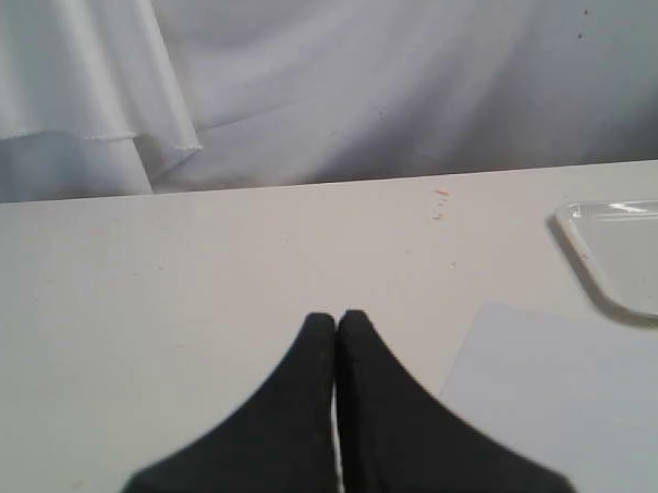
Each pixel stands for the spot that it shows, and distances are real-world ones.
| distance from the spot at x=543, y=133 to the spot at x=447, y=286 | 44.6 cm |
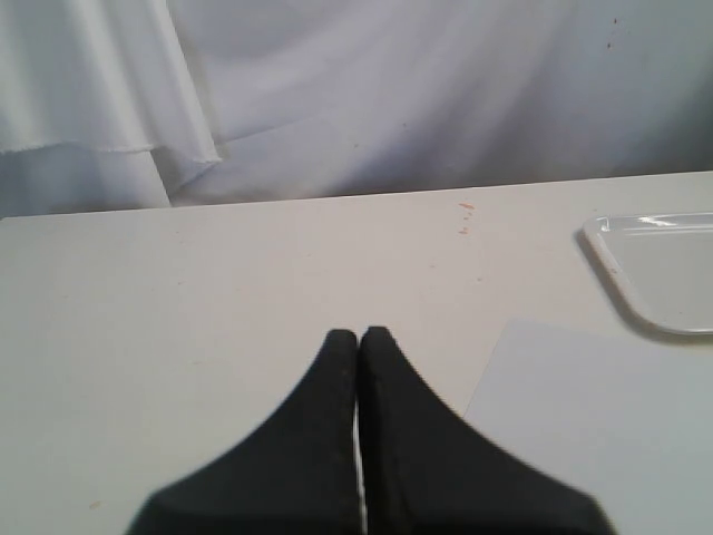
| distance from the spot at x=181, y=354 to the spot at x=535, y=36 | 61.1 cm |
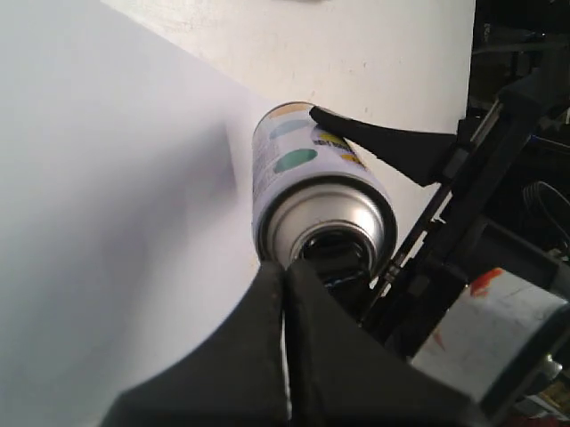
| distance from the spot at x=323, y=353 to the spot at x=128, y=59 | 20.2 cm |
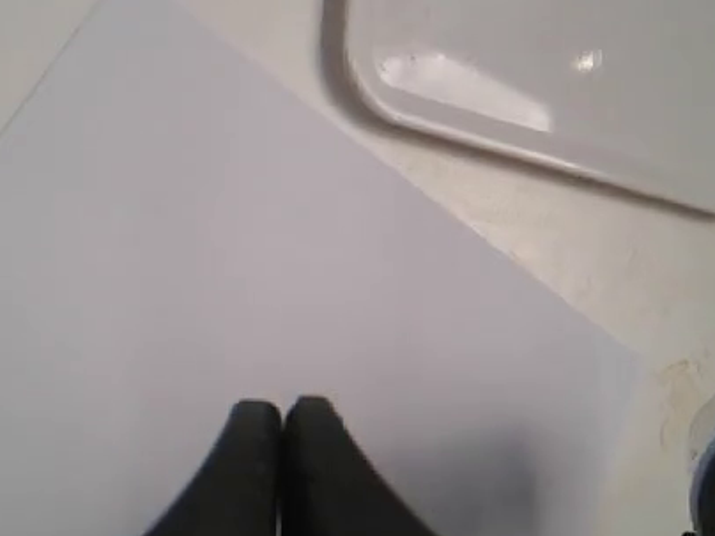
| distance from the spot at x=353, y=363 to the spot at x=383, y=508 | 26.2 cm |
